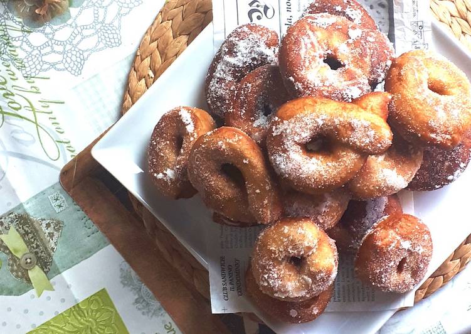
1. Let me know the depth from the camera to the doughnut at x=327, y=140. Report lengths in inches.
About 24.7 in
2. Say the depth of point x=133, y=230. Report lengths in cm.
About 79.6 cm
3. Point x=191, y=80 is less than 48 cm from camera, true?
No
